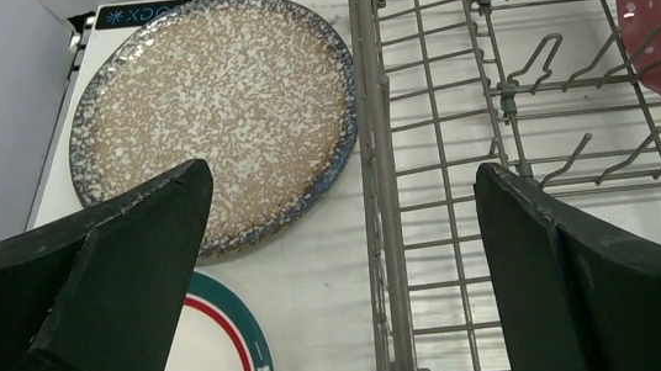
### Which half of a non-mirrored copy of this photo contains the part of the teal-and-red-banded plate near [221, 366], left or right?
left

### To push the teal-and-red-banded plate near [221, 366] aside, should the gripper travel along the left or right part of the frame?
left

